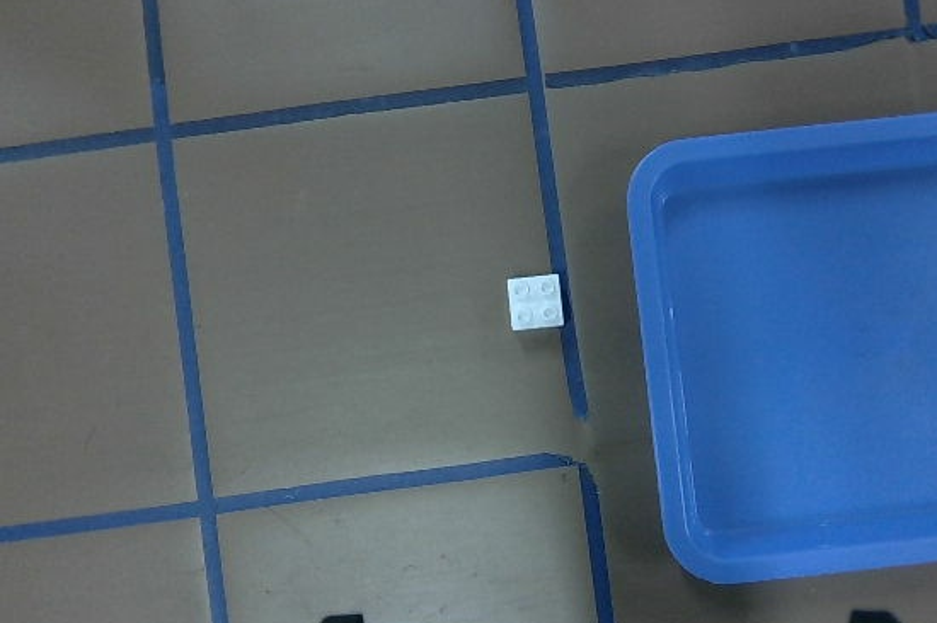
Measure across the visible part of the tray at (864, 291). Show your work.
Real span ≈ 26.6 cm
Edge pixels: (855, 123), (901, 563)
Span in the image = √((901 - 855)² + (563 - 123)²) = 442 px
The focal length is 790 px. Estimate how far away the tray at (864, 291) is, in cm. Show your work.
Depth = focal length × real span / span in the image = 790 × 26.6 / 442 = 47.5 cm
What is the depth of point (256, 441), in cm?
50.0
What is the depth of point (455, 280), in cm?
50.3
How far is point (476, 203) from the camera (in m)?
0.505
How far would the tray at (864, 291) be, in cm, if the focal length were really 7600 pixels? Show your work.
Depth = focal length × real span / span in the image = 7600 × 26.6 / 442 = 457.4 cm
